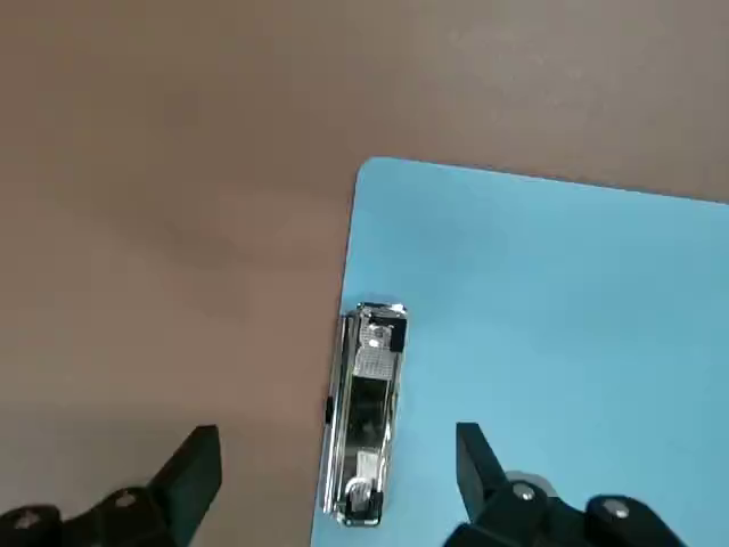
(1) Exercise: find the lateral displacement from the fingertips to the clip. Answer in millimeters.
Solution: right by 9 mm
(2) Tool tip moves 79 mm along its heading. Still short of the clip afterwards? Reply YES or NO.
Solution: NO
